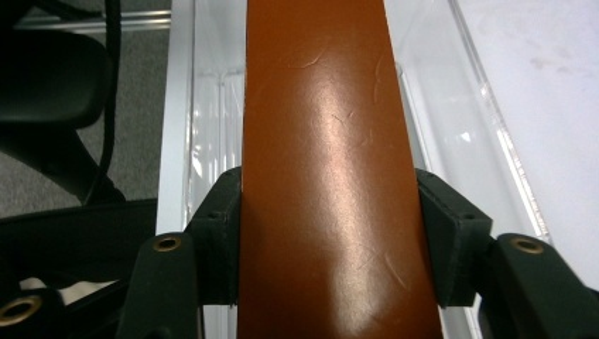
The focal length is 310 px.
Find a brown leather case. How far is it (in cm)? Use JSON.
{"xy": [325, 163], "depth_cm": 8.9}
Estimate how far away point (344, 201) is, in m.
0.09
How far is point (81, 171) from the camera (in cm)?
37.4
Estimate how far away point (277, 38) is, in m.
0.10
